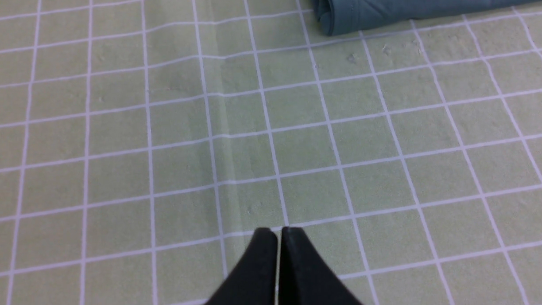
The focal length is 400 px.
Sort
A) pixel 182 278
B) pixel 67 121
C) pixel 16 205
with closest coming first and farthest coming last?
pixel 182 278, pixel 16 205, pixel 67 121

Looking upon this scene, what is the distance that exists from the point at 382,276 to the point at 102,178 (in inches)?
8.46

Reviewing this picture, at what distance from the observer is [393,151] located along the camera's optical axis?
12.16 inches

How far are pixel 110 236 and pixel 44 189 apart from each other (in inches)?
2.59

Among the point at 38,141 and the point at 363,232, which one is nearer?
the point at 363,232

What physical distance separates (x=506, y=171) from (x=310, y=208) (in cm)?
15.0

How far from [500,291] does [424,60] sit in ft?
0.625

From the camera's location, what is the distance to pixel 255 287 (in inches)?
3.21

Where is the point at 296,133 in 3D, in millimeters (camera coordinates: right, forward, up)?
(20, 317, 15)

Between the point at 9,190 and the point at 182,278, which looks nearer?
the point at 182,278

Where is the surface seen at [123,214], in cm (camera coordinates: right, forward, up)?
(-10.7, 29.0, -4.5)

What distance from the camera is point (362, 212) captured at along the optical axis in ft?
0.946

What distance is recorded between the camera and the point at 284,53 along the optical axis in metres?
0.350

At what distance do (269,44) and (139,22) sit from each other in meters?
0.122

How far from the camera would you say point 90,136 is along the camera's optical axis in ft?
1.045

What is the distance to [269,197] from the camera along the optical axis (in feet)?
0.965

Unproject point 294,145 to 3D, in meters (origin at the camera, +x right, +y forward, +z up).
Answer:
(0.018, 0.312, 0.005)

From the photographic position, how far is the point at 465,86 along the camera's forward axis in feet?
1.094

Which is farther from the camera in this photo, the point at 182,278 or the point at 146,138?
the point at 146,138

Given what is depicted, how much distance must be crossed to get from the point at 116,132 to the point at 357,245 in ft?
0.671

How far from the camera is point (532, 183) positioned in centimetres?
29.7

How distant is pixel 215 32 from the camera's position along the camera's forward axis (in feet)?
1.185

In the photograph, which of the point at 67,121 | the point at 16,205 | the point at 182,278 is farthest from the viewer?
the point at 67,121
